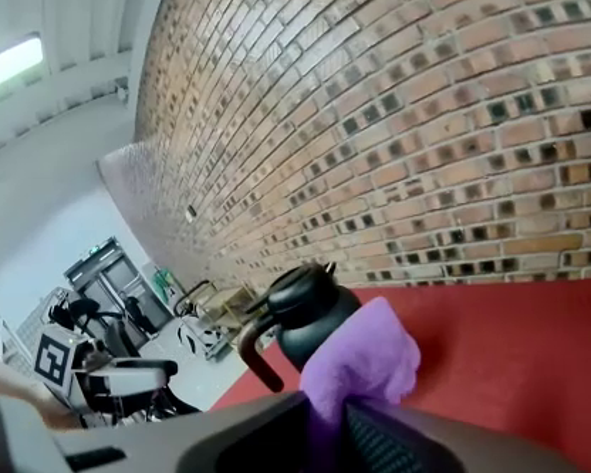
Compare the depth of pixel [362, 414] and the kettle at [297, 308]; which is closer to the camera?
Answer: Pixel [362, 414]
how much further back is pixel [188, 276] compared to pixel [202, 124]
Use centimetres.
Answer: Roughly 222.9 cm
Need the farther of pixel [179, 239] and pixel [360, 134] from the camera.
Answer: Pixel [179, 239]
